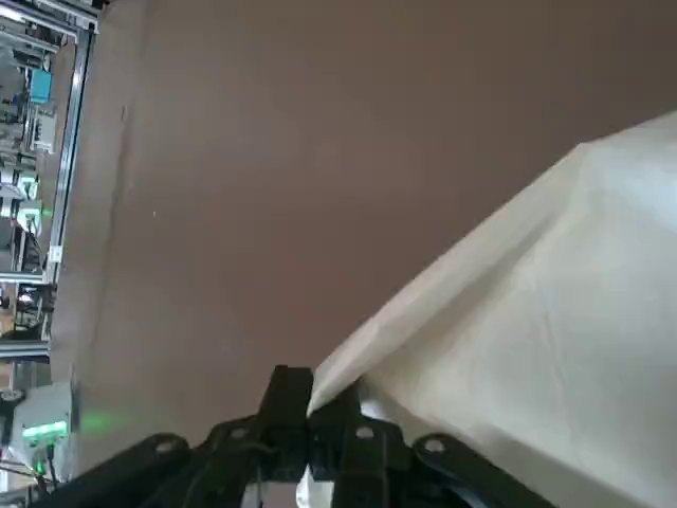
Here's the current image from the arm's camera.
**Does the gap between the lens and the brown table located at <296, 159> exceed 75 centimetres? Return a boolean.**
False

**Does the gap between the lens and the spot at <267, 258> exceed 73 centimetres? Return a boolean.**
False

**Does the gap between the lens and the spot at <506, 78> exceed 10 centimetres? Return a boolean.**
True

